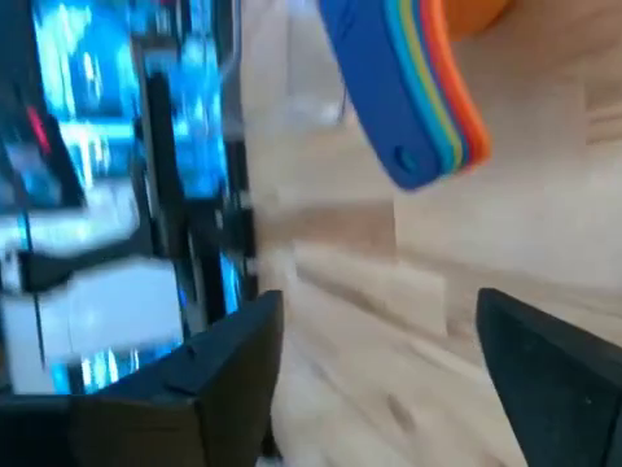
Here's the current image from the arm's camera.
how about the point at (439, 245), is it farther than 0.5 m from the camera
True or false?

False

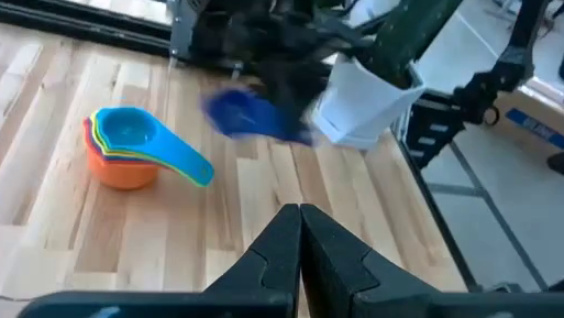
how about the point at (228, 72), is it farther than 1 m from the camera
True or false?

False

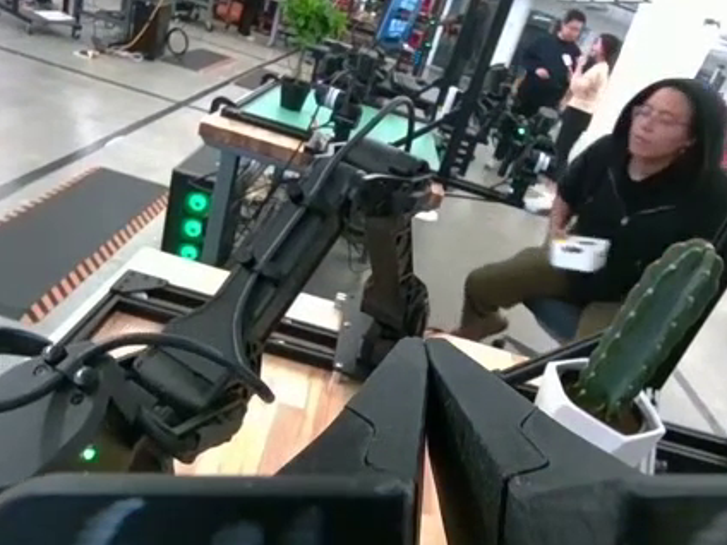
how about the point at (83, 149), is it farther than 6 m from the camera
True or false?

False

